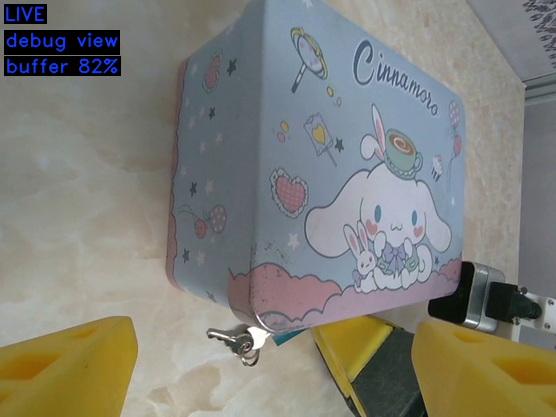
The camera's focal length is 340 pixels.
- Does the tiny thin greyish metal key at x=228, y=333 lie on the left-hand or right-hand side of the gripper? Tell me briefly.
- Left for the tiny thin greyish metal key at x=228, y=333.
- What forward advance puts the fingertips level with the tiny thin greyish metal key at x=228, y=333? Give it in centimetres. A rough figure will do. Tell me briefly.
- Around 7 cm to go.
